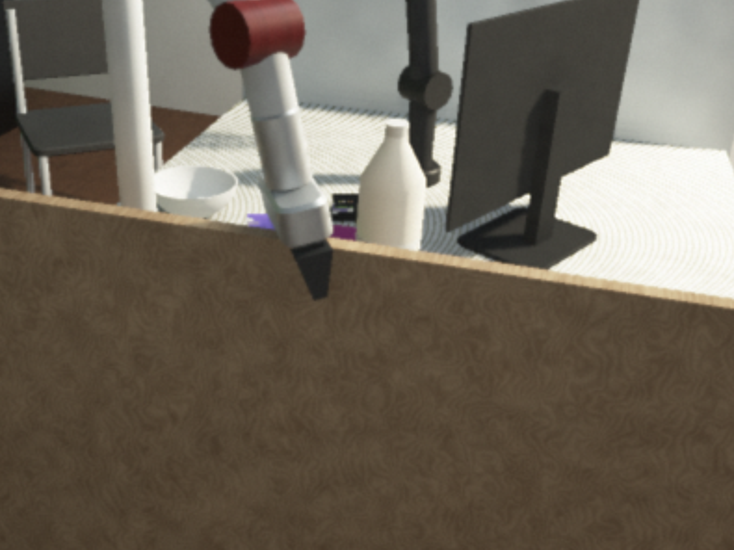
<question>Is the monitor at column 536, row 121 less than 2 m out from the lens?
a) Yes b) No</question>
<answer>a)</answer>
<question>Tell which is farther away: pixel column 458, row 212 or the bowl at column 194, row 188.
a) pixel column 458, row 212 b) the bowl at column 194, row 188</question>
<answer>b)</answer>
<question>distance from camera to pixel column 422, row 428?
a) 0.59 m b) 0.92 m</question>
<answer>b)</answer>
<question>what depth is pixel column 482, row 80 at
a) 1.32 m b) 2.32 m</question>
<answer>a)</answer>
